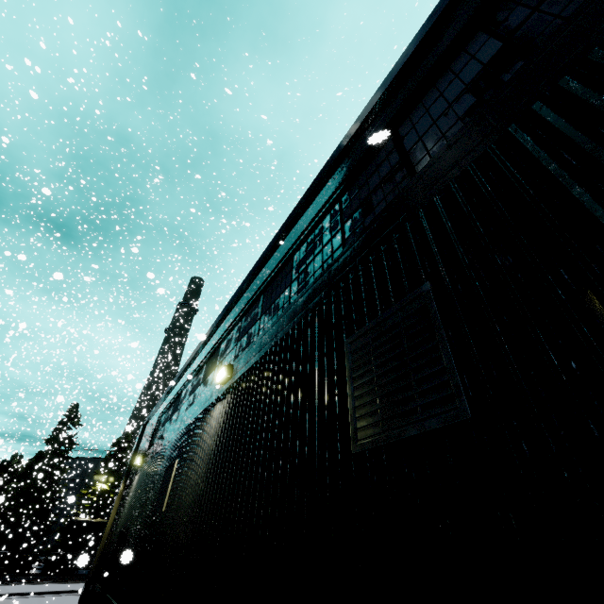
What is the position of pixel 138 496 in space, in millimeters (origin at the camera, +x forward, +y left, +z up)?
(9977, 5409, -6438)

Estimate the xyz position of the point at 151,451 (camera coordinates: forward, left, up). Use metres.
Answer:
(11.12, 5.55, -5.51)

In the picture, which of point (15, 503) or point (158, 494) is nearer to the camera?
point (158, 494)

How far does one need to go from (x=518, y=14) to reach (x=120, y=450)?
55123mm

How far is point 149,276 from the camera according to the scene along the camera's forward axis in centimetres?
614

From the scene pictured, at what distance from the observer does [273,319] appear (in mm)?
5449

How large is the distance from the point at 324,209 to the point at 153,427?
42.1ft

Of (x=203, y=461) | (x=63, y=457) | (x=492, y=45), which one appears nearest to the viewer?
(x=492, y=45)

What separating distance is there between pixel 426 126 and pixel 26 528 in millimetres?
47707

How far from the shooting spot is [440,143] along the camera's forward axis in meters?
3.07

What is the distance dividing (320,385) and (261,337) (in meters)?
2.29

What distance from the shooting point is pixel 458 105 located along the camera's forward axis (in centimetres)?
305

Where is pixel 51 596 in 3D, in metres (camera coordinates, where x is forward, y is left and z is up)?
(22.41, 18.59, -21.88)

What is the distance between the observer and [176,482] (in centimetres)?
651

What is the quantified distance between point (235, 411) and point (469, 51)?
5584 millimetres

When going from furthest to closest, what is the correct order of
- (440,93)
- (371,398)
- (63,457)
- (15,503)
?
(63,457), (15,503), (440,93), (371,398)

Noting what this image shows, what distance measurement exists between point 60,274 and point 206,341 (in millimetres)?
4183

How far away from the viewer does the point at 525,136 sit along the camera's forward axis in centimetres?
203

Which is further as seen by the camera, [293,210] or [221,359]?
[221,359]

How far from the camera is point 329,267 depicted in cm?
388

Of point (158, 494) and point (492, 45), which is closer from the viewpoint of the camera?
point (492, 45)

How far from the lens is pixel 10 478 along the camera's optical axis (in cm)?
4619

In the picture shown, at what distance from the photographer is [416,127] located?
359 cm
